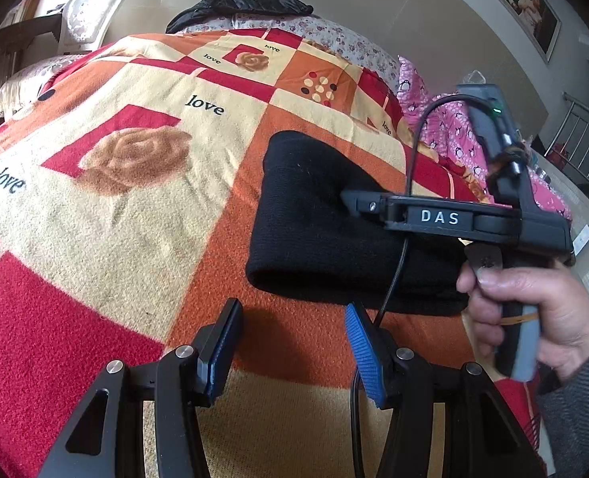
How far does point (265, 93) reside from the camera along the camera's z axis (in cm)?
32.3

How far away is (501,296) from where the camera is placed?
12.0 cm

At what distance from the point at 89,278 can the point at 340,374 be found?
147mm

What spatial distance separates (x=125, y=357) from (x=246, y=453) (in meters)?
0.067

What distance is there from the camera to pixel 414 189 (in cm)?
37.9

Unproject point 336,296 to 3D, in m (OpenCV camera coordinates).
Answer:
(0.027, 0.036, 0.151)

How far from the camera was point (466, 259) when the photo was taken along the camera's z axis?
0.157 metres

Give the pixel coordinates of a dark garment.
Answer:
(237, 5)

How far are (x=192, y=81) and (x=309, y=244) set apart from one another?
324 mm

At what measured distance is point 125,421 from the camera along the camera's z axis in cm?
4.3

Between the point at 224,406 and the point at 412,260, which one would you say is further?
the point at 412,260

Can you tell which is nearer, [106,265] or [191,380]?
[191,380]

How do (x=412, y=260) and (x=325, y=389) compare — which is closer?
(x=325, y=389)

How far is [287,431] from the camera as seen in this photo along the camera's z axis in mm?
87

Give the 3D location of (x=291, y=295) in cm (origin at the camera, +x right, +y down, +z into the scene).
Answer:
(-0.2, 3.4, 14.4)

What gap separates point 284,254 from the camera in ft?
0.386

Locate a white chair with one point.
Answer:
(89, 16)

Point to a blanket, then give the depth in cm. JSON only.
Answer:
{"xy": [145, 210], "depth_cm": 14.2}

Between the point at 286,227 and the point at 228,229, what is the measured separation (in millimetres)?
57

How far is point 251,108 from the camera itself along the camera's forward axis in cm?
30.1
